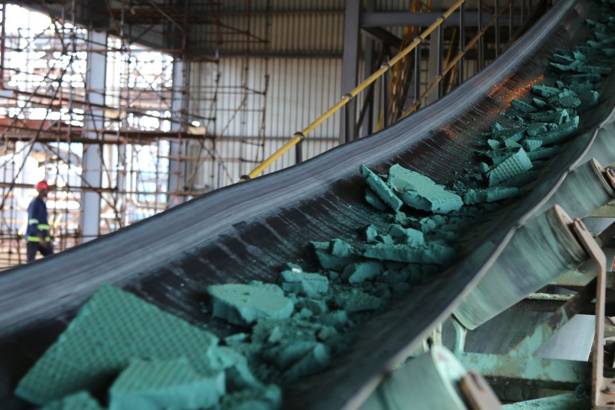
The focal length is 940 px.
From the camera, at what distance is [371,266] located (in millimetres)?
2830

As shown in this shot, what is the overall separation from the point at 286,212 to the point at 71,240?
1973cm

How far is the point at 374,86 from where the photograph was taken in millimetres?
12960

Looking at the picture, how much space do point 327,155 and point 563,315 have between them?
1.10 meters

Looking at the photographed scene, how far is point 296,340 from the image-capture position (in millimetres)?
2178

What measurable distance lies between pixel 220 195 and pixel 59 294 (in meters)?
0.89

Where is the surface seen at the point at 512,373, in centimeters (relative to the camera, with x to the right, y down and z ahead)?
(61, 50, 287)

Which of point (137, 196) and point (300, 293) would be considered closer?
point (300, 293)

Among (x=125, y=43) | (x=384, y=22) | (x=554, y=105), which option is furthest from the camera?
(x=125, y=43)

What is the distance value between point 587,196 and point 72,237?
55.2 ft

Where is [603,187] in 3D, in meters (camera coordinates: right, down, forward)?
(1.09, -0.07, 3.58)

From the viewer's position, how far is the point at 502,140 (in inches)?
185

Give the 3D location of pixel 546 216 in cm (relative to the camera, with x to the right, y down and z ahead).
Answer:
(65, 3, 264)

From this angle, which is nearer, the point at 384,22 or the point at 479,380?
the point at 479,380

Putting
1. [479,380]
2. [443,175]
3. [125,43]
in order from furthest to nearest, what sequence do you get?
1. [125,43]
2. [443,175]
3. [479,380]

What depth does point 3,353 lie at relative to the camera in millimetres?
2011

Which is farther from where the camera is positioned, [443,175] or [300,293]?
[443,175]

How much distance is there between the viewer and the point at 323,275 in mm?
2785

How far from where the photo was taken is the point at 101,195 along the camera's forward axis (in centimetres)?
1956

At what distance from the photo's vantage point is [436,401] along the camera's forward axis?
1.50 meters

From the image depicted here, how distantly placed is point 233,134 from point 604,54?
19364mm

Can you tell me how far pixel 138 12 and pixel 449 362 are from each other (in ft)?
68.2

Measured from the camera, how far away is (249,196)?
10.3ft
